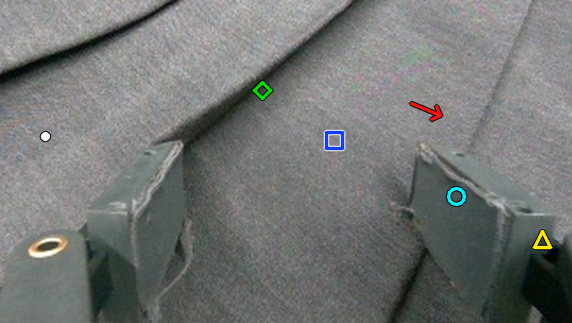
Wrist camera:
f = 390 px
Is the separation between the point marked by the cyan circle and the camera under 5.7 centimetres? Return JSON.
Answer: {"answer": false}
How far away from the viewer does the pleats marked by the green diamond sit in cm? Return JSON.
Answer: {"answer_cm": 12.9}
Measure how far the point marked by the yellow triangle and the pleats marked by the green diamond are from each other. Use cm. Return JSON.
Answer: {"answer_cm": 8.9}
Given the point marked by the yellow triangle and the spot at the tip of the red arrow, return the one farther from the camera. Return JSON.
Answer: {"answer": "spot at the tip of the red arrow"}
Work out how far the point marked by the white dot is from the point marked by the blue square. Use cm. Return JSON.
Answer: {"answer_cm": 9.0}
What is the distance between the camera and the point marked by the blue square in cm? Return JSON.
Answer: {"answer_cm": 12.1}
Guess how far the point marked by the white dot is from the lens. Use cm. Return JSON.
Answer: {"answer_cm": 11.4}
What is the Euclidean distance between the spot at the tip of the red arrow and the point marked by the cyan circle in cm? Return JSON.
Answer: {"answer_cm": 6.0}
